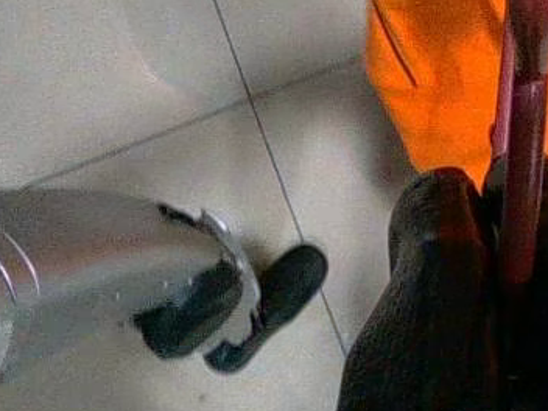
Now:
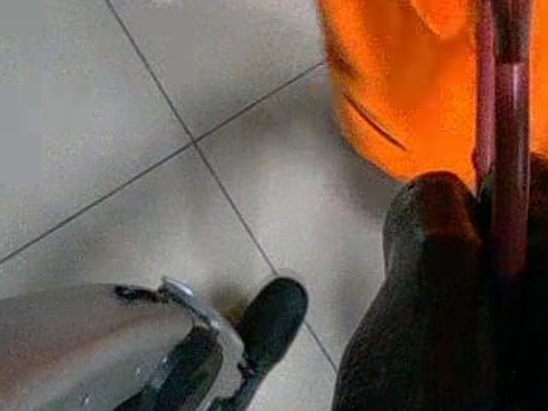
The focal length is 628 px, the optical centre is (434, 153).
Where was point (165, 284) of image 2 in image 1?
[203, 215]
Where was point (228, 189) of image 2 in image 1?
[272, 149]
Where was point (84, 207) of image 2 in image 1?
[138, 141]
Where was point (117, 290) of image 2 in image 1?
[160, 208]
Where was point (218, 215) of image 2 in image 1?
[260, 172]
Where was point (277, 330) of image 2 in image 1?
[294, 291]
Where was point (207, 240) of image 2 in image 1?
[244, 194]
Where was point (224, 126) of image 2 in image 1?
[281, 90]
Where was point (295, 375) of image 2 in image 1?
[300, 339]
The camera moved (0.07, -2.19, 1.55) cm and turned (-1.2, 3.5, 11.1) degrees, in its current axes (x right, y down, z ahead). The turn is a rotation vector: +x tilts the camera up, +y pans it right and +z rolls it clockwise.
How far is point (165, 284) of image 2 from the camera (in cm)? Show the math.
Same point in image 1: (203, 215)
Lens distortion: small
Without the rotation = (203, 215) rotated by (1.2, -3.5, -11.1) degrees = (175, 251)
Disparity in y = 251 − 284 = -33 px
Pixels from centre = 251 − 153 = 98 px
Depth = (focal length × move down − pixels from centre × move ahead) ÷ disparity = (628 × (-2.19) − 98 × 1.55) ÷ (-33) = (-1375.32 − 151.9) ÷ (-33) = -1527.22 ÷ (-33) = 46.3 cm
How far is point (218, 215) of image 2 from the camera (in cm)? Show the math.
Same point in image 1: (260, 172)
Lens distortion: small
Without the rotation = (260, 172) rotated by (1.2, -3.5, -11.1) degrees = (224, 197)
Disparity in y = 197 − 215 = -18 px
Pixels from centre = 197 − 153 = 44 px
Depth = (focal length × move down − pixels from centre × move ahead) ÷ disparity = (628 × (-2.19) − 44 × 1.55) ÷ (-18) = (-1375.32 − 68.2) ÷ (-18) = -1443.52 ÷ (-18) = 80.2 cm
